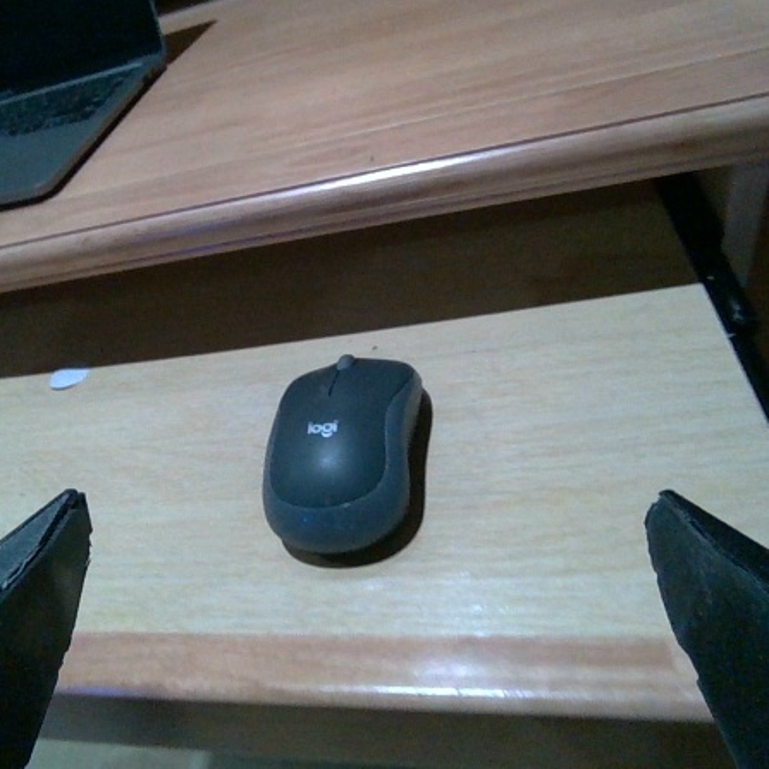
Q1. Which is nearer to us in this shot, the black rail located at x=726, y=315 or the mouse located at x=343, y=453?
A1. The mouse.

Q2. How wide is the mouse located at x=343, y=453 from the gripper's point of view? (Unit: centimeters)
A2. 5.2 cm.

